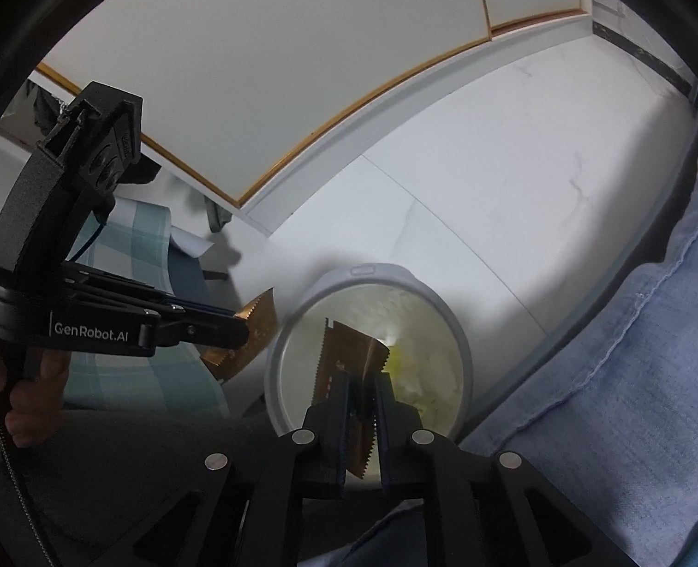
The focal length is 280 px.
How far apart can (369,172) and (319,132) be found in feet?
0.505

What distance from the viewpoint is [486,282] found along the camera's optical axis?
45.9 centimetres

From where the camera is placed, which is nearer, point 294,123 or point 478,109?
point 294,123

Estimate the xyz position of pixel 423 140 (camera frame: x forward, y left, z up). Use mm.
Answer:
(592, -168, 338)

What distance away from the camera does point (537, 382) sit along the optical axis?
98 millimetres

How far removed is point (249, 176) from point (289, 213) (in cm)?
15.6

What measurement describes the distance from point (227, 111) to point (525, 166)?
0.582 meters

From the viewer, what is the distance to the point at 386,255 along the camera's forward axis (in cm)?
54.7

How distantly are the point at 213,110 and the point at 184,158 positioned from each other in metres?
0.099

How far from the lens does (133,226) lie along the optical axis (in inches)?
15.64

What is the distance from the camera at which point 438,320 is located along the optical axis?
26.8 cm

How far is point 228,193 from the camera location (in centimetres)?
52.4

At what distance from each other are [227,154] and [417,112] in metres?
0.461

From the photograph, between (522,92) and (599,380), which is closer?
(599,380)

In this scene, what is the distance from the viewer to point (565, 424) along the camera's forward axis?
2.75 inches

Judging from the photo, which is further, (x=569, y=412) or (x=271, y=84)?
(x=271, y=84)

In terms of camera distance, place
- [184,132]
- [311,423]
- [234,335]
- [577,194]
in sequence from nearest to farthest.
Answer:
[311,423], [234,335], [184,132], [577,194]

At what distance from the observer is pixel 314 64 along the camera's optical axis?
400 mm

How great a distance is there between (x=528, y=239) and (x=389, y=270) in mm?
339

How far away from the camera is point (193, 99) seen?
1.101ft

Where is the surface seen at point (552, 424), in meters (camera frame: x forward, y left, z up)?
(0.075, -0.074, -0.050)

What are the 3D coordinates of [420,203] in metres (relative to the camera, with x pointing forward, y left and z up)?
(0.551, -0.143, 0.164)

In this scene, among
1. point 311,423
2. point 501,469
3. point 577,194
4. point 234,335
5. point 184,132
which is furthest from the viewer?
point 577,194
